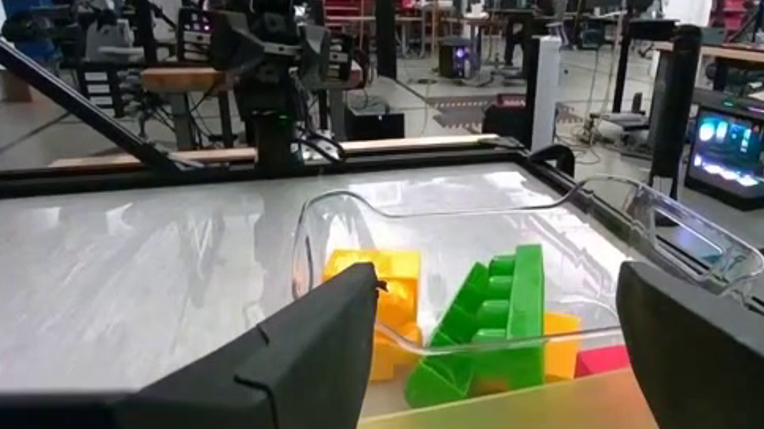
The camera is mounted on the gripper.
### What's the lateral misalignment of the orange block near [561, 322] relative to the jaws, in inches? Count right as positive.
+2.7

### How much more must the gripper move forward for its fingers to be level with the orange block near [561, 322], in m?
0.200

